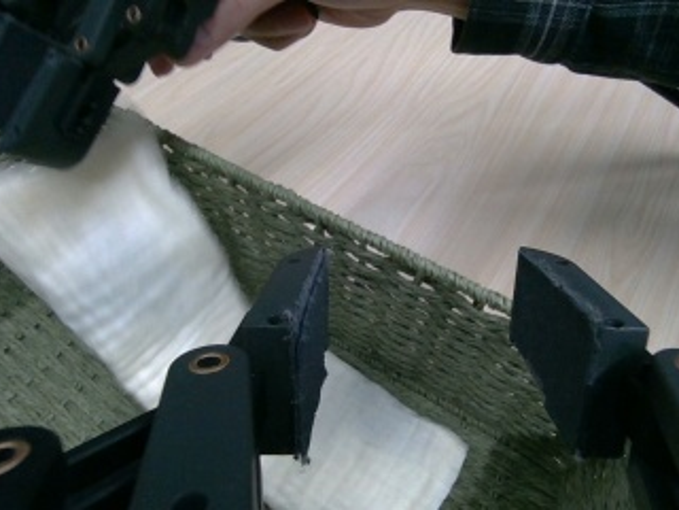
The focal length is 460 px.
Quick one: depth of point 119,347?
23.2 centimeters
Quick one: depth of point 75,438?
27.3 centimeters
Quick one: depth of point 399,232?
35.3 centimeters
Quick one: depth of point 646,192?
37.2 centimeters
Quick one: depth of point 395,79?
46.9 centimeters
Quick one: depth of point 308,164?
39.8 centimeters
